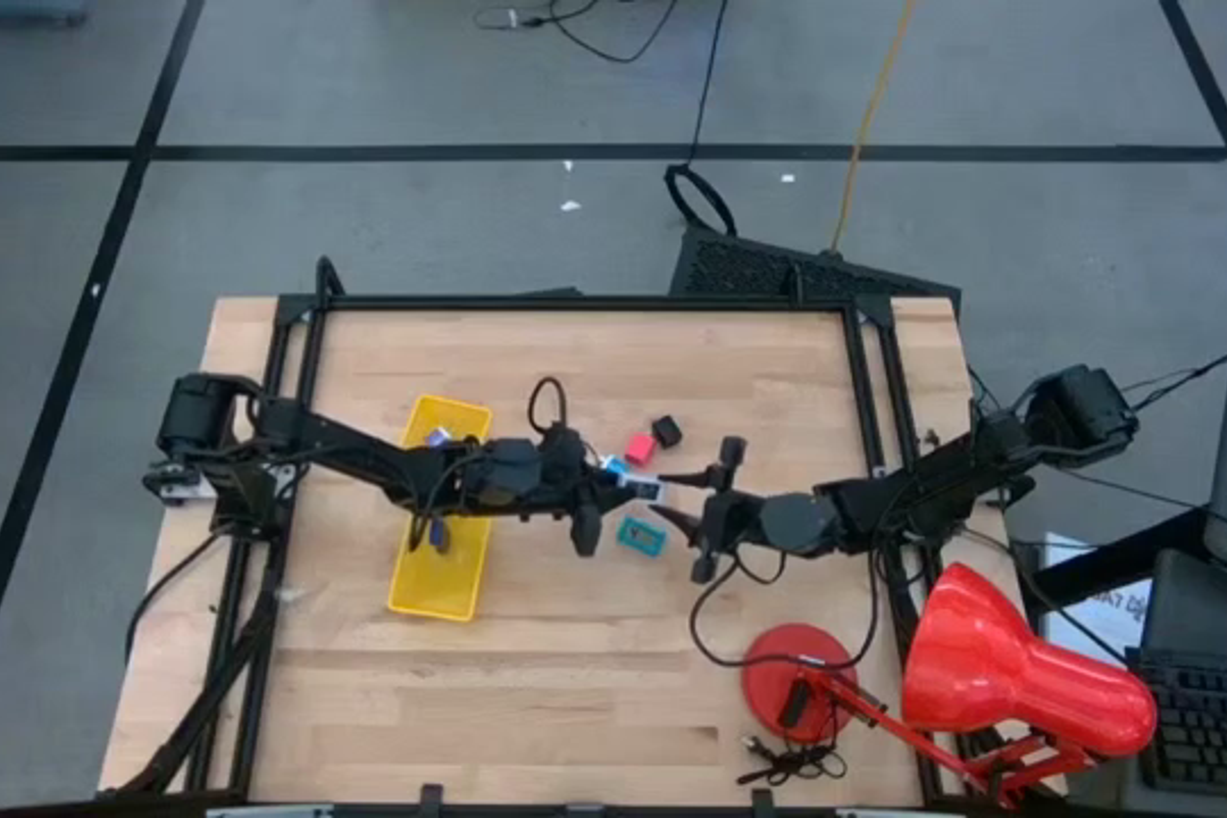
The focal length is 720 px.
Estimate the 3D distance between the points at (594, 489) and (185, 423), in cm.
43.3
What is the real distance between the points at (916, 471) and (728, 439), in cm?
20.2
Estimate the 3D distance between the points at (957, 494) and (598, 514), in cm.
43.0
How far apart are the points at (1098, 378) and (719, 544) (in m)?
0.40
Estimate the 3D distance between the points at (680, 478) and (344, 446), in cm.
39.7
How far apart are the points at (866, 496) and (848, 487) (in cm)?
2.3
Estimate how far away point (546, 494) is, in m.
0.84
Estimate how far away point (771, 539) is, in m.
0.85
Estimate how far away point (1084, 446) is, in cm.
68.4
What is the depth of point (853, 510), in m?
0.81
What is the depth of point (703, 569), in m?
0.85
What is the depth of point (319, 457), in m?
0.72
